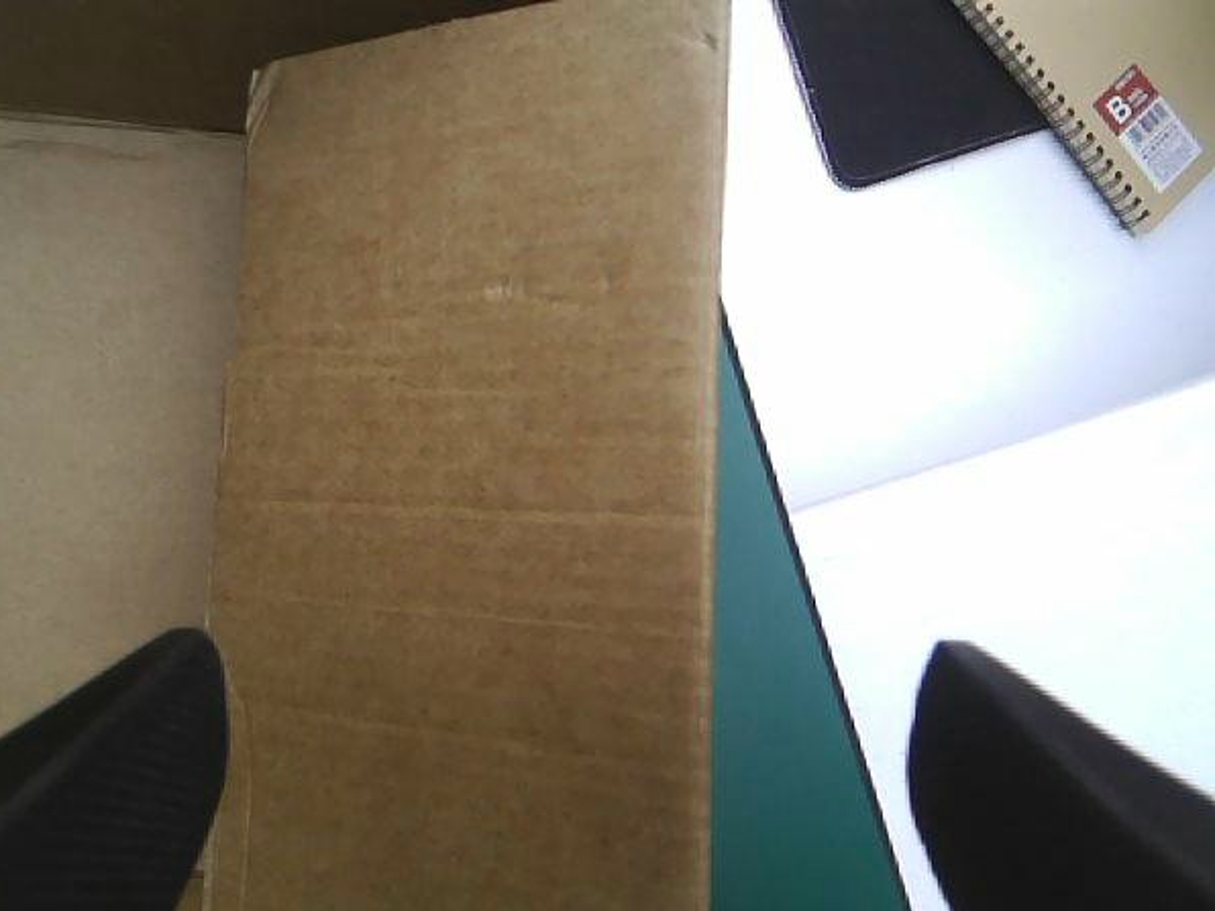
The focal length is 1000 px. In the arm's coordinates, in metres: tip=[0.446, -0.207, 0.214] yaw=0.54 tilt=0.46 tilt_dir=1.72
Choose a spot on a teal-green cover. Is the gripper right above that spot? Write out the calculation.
Teal-green cover: pixel (810, 905)
Spot straight below the gripper: (519, 654)
Error right in the image ~ 0.089 m
Error up in the image ~ -0.075 m
Image right, in the arm's axes = (cos(yaw), sin(yaw)) = (cos(0.54), sin(0.54)) = (0.858, 0.514)
Image up, in the arm's axes = (-sin(yaw), cos(yaw)) = (-0.514, 0.858)
Move = error right * image right + error up * image up = 0.089 * (0.858, 0.514) + (-0.075) * (-0.514, 0.858) = (0.115, -0.019) m
New position = tip + move = (0.446, -0.207) + (0.115, -0.019) = (0.561, -0.226) m
Distance to move = sqrt(0.115**2 + (-0.019)**2) = 0.117 m
Lined up (within 0.02 m)? 0.117 >= 0.02, so no
